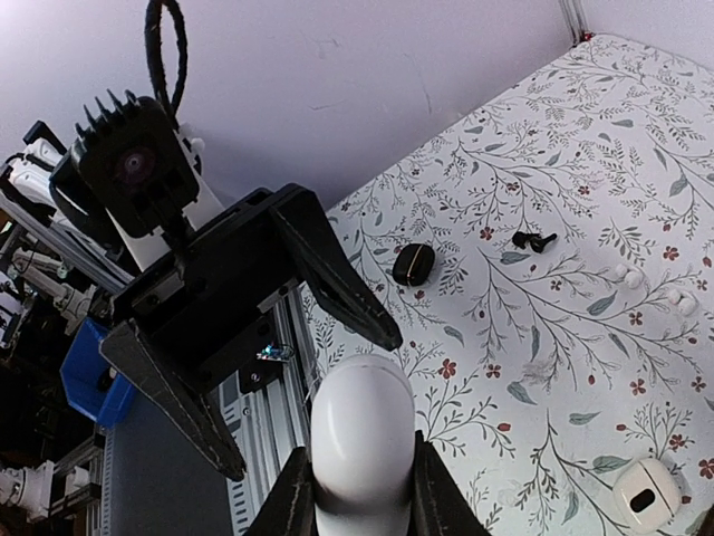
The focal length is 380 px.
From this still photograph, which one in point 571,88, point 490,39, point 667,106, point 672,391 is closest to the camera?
point 672,391

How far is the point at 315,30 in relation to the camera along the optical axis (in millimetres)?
496

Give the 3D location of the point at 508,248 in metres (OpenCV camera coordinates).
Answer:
(0.162, -0.019, 0.390)

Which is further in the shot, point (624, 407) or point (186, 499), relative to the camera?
point (186, 499)

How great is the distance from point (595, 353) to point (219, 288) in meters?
0.30

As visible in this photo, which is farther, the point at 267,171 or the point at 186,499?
the point at 267,171

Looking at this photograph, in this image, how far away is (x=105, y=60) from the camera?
0.42m

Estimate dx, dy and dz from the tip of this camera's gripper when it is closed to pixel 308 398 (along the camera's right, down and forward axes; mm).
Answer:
(-59, 100, 326)

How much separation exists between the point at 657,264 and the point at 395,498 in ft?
1.14

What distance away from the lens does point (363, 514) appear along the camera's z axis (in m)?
0.07

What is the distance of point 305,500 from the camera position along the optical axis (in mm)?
72

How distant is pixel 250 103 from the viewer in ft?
1.77

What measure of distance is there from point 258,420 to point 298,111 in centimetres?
45.9

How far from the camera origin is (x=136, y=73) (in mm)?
449

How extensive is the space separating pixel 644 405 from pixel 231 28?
2.151ft

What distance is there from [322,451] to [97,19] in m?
0.62

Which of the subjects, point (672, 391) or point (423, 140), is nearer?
point (672, 391)

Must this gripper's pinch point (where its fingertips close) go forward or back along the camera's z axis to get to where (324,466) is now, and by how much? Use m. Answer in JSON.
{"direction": "back", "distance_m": 0.020}

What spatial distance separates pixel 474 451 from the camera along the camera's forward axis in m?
0.29

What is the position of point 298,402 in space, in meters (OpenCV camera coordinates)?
(-0.070, 0.159, 0.422)

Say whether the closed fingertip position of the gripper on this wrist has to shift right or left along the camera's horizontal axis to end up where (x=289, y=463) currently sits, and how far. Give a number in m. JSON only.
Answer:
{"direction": "left", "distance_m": 0.018}

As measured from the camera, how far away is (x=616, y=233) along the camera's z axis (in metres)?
0.32

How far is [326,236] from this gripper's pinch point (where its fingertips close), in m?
0.09

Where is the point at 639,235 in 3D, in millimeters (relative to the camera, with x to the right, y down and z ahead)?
(280, -31, 306)

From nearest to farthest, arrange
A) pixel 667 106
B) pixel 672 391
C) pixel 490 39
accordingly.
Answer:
pixel 672 391, pixel 667 106, pixel 490 39

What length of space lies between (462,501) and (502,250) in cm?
36.0

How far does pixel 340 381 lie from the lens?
0.08 m
